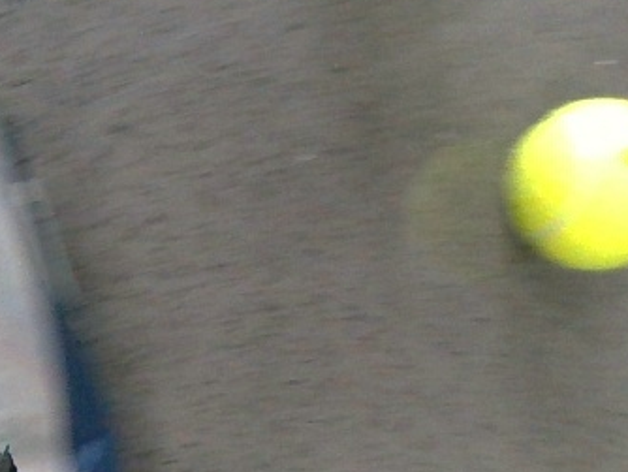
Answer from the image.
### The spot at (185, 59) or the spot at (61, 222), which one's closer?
spot at (61, 222)

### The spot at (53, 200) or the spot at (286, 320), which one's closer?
spot at (53, 200)

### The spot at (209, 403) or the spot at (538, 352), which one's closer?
spot at (209, 403)

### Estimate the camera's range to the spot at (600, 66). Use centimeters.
39.1

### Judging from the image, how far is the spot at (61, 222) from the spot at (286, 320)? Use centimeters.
8.6

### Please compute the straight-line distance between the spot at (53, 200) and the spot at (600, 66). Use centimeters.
28.5

